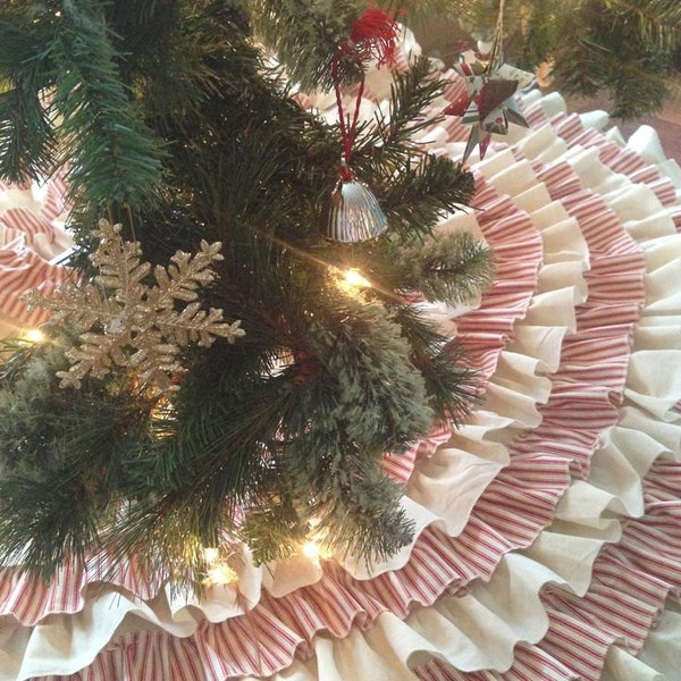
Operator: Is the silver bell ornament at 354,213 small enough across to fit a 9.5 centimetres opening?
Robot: Yes
